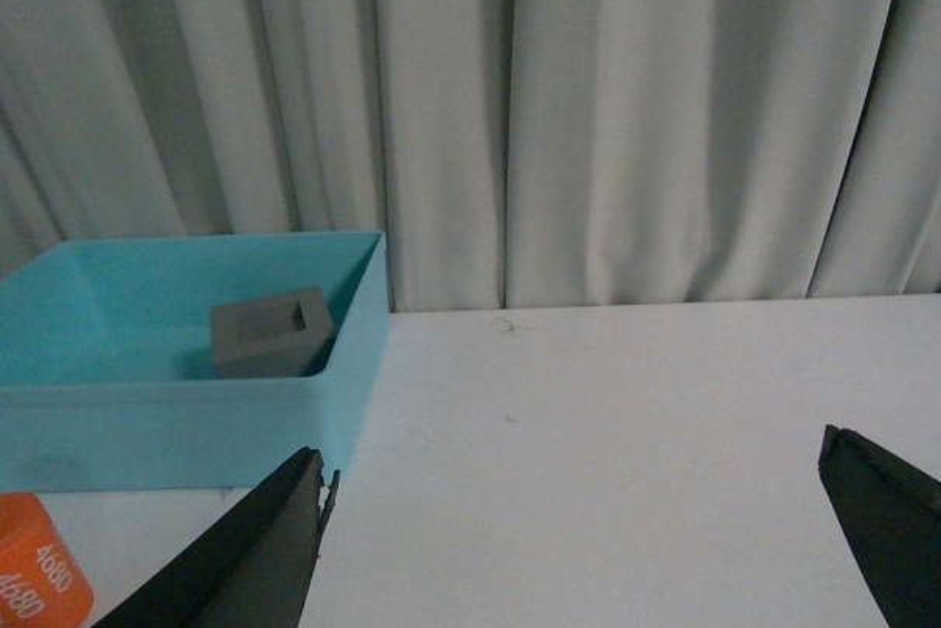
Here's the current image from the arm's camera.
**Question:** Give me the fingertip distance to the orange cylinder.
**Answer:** 370 mm.

